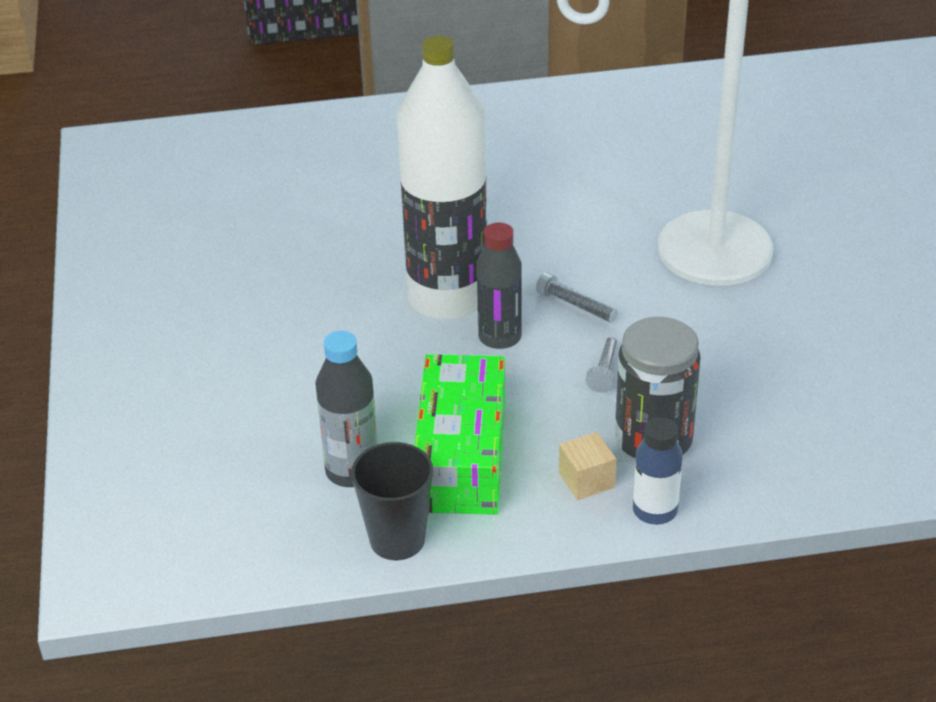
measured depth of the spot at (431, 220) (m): 1.69
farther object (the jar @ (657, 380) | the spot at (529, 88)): spot at (529, 88)
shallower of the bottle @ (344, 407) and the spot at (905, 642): bottle @ (344, 407)
